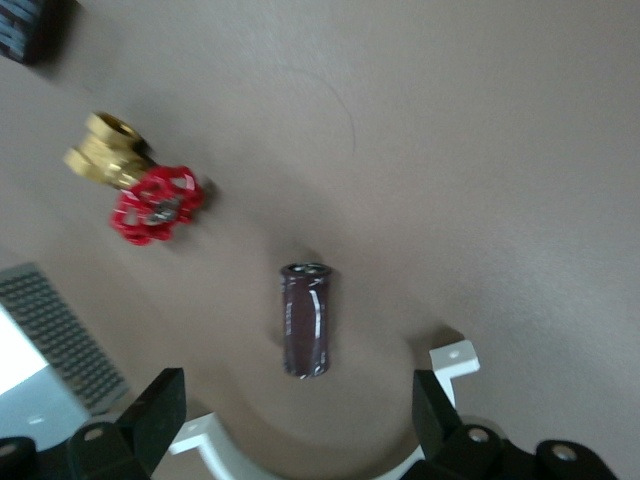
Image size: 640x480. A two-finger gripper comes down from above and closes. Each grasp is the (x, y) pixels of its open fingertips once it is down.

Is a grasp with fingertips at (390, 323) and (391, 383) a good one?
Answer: No

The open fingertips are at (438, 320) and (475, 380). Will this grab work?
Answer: Yes

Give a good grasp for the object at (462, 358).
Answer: [[444, 331], [460, 376]]

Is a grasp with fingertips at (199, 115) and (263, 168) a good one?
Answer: No

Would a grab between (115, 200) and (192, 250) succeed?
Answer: Yes

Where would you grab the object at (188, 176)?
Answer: [[136, 178], [198, 228]]

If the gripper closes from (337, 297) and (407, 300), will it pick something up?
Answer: No

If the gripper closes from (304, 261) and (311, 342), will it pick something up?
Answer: No

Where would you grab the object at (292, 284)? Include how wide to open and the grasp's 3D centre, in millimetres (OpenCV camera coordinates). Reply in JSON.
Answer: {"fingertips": [[270, 315], [346, 319]], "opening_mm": 47, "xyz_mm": [-9, 44, 237]}

